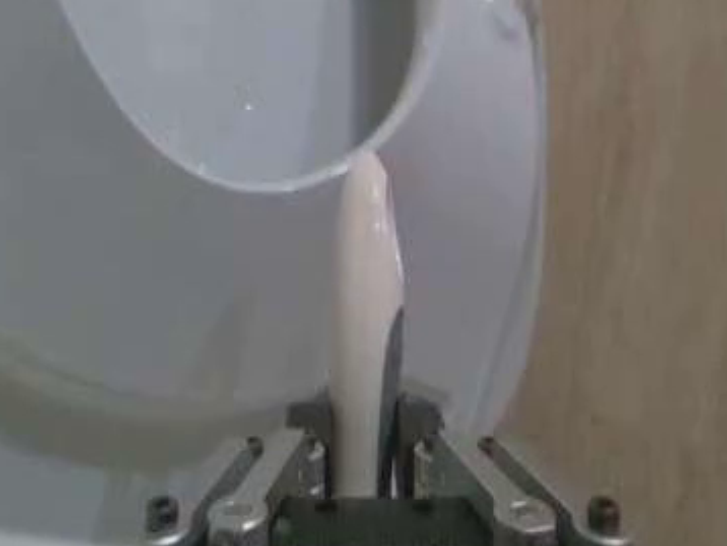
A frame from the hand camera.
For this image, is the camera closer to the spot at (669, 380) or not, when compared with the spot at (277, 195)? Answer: No
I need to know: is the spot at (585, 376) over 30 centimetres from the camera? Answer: Yes
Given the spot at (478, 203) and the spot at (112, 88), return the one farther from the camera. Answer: The spot at (478, 203)
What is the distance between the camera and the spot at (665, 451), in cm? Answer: Roughly 54.9 centimetres
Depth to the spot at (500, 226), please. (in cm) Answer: Roughly 32.3 centimetres
